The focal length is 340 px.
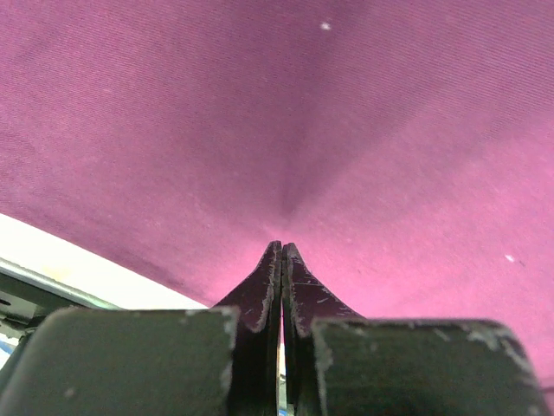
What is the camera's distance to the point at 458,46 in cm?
9.9

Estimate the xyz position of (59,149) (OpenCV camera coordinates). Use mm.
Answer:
(-92, -24, 139)

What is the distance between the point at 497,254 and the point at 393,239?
0.162 ft

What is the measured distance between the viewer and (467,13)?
0.306 ft

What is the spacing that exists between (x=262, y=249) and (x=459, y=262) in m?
0.095

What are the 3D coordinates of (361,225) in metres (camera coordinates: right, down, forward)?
(0.036, 0.008, 0.151)

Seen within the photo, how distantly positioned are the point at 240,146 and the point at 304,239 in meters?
0.056

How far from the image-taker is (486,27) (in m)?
0.095

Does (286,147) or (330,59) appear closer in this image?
(330,59)

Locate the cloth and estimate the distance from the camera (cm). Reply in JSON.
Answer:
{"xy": [302, 113], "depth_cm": 11.8}

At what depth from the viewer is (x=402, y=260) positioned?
16.5cm

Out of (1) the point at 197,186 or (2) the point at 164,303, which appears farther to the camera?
(2) the point at 164,303

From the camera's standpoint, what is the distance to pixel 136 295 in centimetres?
21.2

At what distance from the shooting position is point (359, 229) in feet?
0.503

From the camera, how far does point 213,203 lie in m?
0.150

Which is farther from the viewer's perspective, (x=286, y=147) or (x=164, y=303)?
(x=164, y=303)

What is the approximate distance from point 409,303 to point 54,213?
191 mm

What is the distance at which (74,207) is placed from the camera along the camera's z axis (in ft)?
0.526
